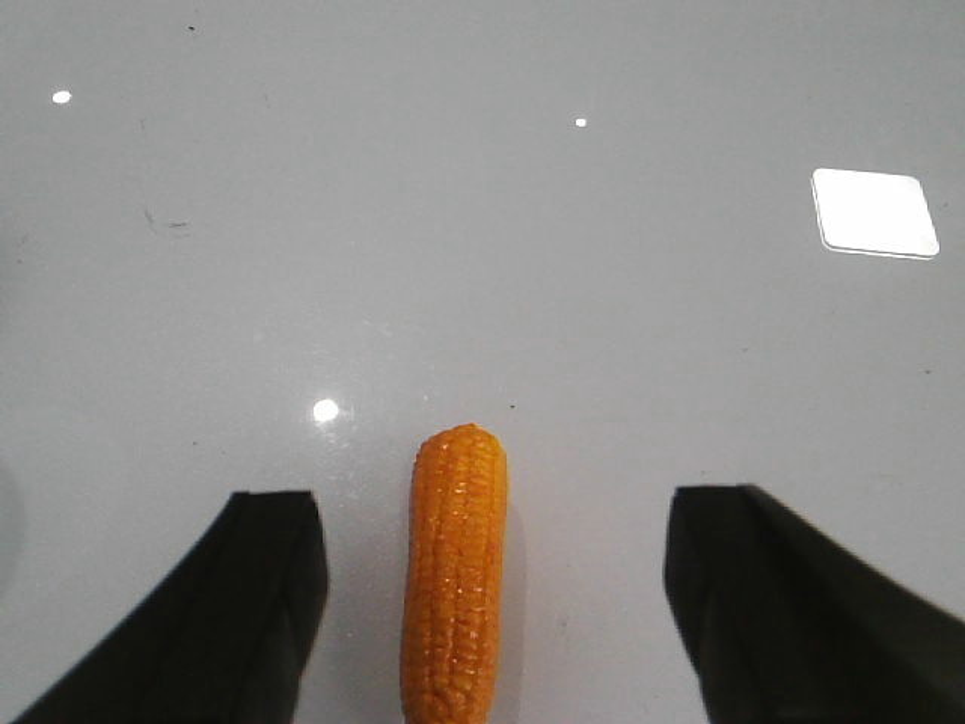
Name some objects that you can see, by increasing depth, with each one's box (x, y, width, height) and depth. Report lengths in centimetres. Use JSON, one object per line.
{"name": "orange textured cylinder", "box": [401, 424, 107, 300], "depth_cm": 28.6}
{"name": "white square", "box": [813, 169, 126, 90], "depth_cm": 48.3}

